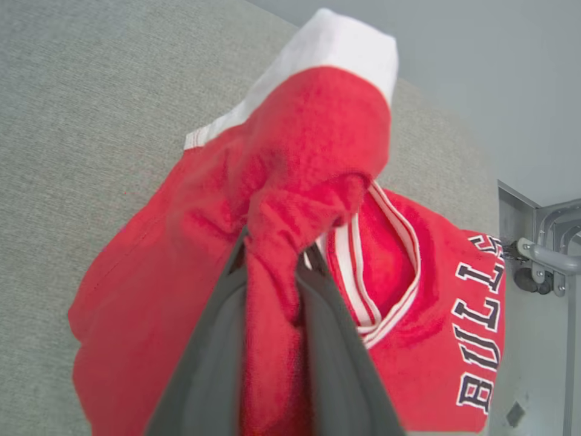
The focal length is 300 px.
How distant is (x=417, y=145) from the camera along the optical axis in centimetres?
29.8

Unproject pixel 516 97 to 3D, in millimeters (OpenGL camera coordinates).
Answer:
(431, 230, -564)

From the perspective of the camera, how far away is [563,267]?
32.30 inches

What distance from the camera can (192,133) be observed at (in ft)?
0.69

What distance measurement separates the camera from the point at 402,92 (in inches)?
12.54

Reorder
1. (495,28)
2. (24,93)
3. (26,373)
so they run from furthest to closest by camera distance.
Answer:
(495,28) → (24,93) → (26,373)

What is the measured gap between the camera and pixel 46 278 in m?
0.16

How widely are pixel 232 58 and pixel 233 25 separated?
1.61 inches

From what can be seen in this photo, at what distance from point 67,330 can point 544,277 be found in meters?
1.10

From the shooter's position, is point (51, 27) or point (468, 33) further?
point (468, 33)

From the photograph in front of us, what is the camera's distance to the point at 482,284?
24.5cm

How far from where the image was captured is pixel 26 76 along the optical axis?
7.16 inches

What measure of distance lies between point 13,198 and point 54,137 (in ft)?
0.15

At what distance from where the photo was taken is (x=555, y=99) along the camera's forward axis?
54.3 centimetres

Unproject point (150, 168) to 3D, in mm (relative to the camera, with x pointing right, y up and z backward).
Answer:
(-94, 34, -195)

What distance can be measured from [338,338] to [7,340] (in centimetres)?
18.9

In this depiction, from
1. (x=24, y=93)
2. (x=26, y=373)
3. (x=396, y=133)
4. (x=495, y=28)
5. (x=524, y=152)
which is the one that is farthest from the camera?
(x=524, y=152)

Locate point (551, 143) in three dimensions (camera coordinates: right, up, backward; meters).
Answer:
(0.562, 0.161, -0.636)

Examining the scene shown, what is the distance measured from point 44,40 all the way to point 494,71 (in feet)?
2.13

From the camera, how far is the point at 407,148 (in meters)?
0.29

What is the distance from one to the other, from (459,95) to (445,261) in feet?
1.67

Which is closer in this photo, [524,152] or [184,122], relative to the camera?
[184,122]

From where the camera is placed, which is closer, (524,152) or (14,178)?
(14,178)
